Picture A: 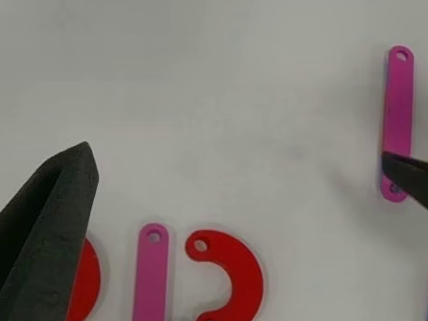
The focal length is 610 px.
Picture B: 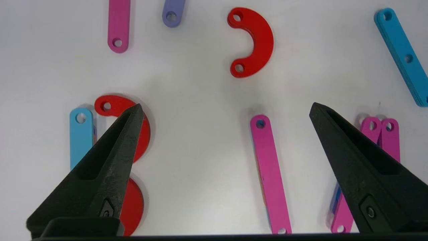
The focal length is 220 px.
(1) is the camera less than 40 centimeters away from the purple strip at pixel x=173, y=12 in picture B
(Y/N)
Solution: Y
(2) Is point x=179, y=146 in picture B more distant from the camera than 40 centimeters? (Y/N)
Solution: N
